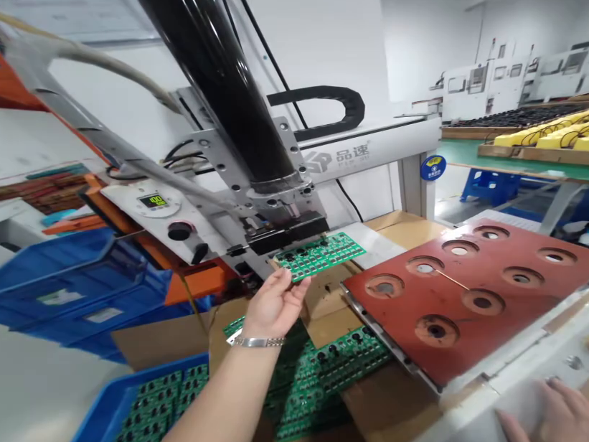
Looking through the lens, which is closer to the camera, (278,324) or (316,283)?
(278,324)

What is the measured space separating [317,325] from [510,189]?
232.1 cm

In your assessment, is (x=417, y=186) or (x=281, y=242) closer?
(x=281, y=242)

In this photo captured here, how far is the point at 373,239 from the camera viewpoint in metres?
0.553

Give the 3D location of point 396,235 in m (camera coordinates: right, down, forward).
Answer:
(0.275, 0.051, 0.561)

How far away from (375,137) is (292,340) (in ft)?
1.884

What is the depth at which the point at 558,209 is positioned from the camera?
2.473 feet

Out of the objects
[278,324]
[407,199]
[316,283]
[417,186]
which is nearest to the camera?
[278,324]

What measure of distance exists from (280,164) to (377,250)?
36.4 centimetres

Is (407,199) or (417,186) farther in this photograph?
(407,199)

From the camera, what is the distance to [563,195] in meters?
0.701

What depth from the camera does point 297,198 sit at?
10.88 inches

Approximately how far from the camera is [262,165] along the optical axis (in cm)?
26.4

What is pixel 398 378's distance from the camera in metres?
0.266

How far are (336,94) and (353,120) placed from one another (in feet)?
0.207

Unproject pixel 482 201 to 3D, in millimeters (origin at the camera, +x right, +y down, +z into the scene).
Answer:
(1756, -259, 1778)

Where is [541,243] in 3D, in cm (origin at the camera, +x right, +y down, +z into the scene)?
(40.3, 4.6, 28.0)

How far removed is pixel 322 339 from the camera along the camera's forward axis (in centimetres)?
36.7

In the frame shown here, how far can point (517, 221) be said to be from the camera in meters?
1.147

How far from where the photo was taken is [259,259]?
1.694ft

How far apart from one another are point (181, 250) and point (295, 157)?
0.956 ft

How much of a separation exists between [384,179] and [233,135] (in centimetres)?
57.5

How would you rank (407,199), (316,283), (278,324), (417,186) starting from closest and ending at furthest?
(278,324), (316,283), (417,186), (407,199)
